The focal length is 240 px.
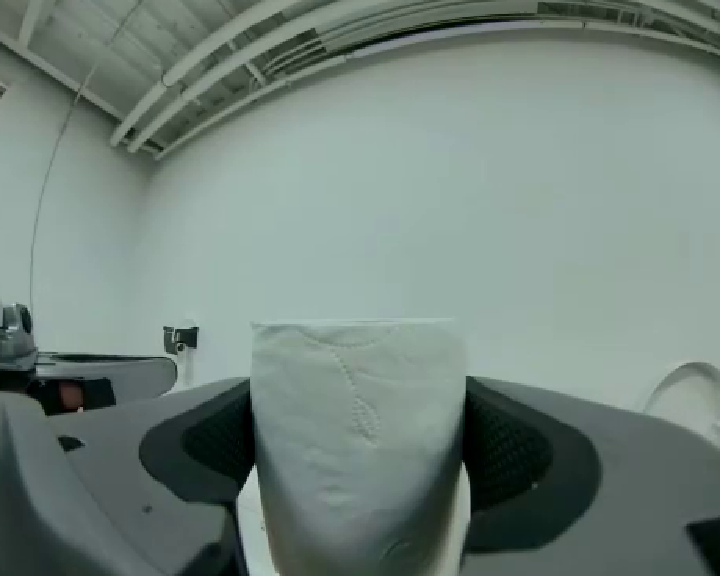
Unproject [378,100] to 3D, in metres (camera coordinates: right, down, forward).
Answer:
(0.092, -0.899, 0.935)

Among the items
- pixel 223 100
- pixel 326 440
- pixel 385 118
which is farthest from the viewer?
pixel 223 100

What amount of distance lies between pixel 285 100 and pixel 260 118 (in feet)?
0.65

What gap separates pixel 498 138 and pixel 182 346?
1.70 m

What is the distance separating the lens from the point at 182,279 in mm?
1203

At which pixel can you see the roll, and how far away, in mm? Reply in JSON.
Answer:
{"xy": [357, 451], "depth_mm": 66}

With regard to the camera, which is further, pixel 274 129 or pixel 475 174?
pixel 274 129

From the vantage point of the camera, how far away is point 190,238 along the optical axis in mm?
1239

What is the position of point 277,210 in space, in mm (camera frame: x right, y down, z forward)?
(-380, -353, 1015)

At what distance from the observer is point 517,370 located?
614 millimetres

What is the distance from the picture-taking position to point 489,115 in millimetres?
748

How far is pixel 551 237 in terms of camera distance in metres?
0.62

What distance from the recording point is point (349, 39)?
36.60 inches

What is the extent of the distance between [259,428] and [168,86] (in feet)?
6.57

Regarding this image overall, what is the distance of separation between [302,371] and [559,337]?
0.81 meters

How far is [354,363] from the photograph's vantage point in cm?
6.7

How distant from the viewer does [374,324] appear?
2.72 inches

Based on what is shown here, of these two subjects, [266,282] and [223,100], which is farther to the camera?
[223,100]
